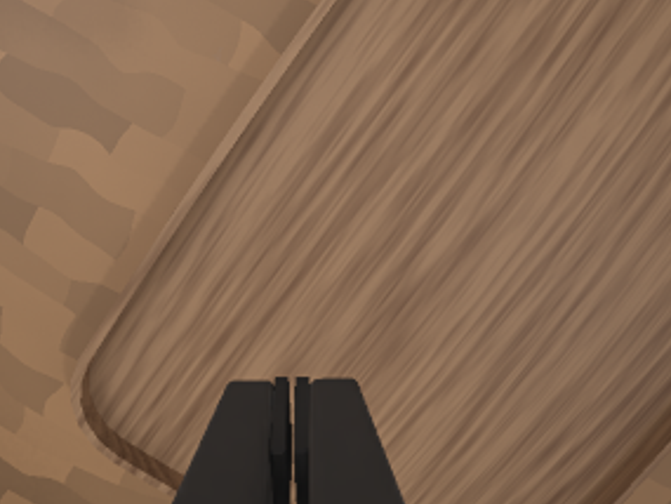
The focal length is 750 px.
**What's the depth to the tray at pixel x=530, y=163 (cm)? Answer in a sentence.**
That's 23.9 cm.

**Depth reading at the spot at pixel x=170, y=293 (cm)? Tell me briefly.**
Around 24.9 cm.

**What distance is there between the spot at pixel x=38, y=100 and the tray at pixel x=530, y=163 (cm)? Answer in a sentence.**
I get 16.3 cm.

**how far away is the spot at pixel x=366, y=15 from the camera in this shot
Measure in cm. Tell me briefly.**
Approximately 22.3 cm.

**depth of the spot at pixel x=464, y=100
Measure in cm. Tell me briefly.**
Close to 23.2 cm.

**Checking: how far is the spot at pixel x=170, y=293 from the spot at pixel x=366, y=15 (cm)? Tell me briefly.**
Roughly 11.1 cm.

